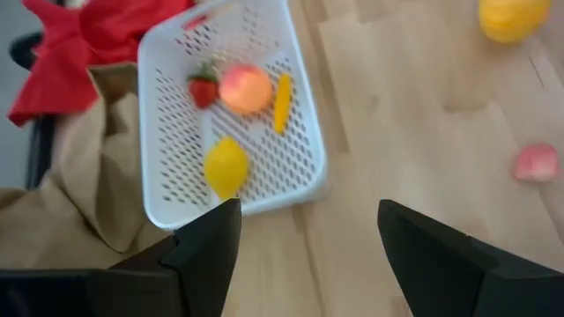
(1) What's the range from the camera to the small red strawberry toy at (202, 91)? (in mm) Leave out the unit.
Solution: 319
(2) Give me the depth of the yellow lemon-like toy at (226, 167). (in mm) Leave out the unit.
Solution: 271
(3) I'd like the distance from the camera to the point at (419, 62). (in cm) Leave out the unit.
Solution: 28.4
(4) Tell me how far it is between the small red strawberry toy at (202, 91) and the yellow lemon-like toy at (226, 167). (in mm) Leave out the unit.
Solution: 104
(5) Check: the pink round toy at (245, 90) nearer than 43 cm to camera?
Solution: yep
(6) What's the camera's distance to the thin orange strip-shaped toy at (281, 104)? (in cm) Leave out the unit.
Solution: 29.5
